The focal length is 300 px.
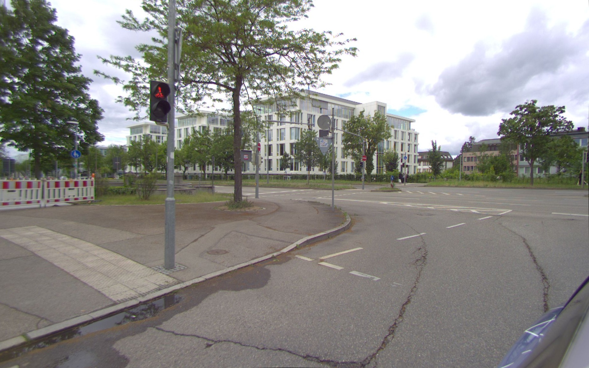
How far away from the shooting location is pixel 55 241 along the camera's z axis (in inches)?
232

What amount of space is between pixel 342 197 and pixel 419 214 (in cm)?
954

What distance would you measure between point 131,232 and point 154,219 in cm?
177

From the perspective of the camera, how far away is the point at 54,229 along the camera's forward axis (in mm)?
7164

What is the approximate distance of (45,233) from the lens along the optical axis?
6.69m

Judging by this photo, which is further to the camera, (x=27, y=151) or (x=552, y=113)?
(x=552, y=113)

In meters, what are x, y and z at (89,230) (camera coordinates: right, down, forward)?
(-4.67, 1.12, 7.08)

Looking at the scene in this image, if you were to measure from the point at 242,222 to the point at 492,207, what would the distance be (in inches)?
515

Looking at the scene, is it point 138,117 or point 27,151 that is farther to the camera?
point 27,151

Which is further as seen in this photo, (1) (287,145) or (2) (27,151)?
(1) (287,145)

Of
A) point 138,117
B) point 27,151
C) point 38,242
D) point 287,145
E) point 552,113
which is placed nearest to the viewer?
point 38,242

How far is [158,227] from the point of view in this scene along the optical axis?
25.0 feet

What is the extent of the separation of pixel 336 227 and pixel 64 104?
62.6 feet

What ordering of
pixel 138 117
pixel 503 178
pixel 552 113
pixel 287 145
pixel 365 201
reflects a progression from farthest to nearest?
pixel 287 145 → pixel 503 178 → pixel 552 113 → pixel 365 201 → pixel 138 117

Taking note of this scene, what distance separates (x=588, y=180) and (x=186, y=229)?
136 ft

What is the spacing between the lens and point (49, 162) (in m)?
20.7

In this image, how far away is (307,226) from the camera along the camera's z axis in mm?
8467

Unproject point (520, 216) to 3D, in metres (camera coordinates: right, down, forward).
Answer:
(9.13, 1.36, 12.09)

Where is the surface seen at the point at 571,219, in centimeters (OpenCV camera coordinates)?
(1024, 138, 1109)

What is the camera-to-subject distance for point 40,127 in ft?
58.6

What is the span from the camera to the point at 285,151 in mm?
71775

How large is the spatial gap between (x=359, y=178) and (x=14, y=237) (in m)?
51.0

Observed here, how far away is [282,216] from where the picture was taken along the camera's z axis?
1023 centimetres
